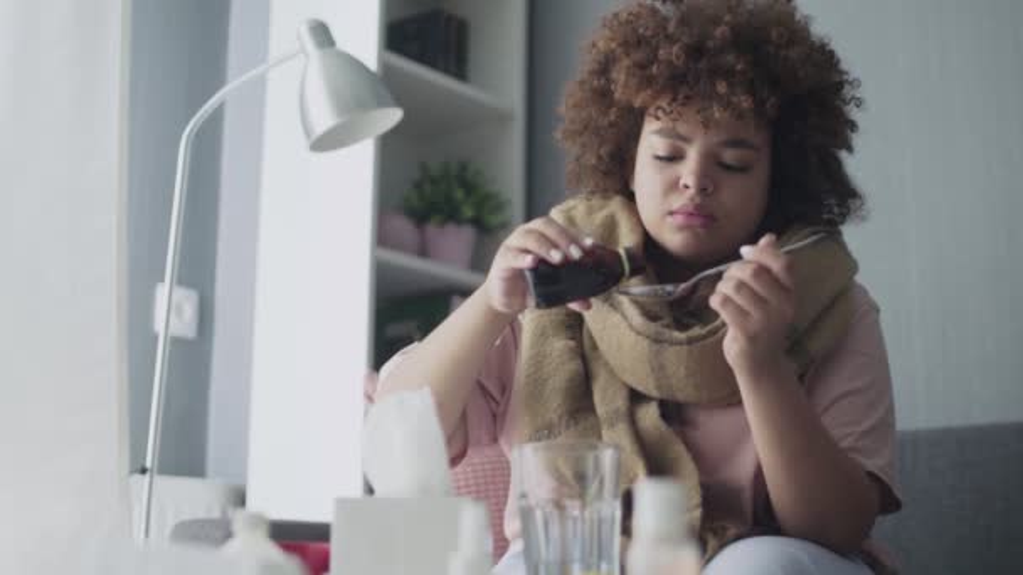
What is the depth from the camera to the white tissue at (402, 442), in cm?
74.1
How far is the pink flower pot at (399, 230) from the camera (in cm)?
233.6
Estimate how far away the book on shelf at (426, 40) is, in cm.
253.5
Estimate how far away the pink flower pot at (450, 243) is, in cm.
241.2
